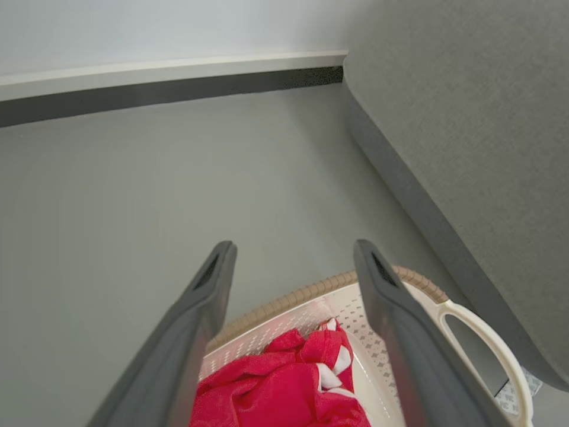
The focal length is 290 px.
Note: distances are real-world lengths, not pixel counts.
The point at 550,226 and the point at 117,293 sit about 470 millimetres from each other.
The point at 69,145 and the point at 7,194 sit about 106 millimetres from each other.
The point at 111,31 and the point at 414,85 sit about 396 millimetres from each other.
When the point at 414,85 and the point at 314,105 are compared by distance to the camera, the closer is the point at 414,85.
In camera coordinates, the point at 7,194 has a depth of 359 millimetres.
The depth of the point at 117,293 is 336 millimetres.
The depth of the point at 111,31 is 379 millimetres.
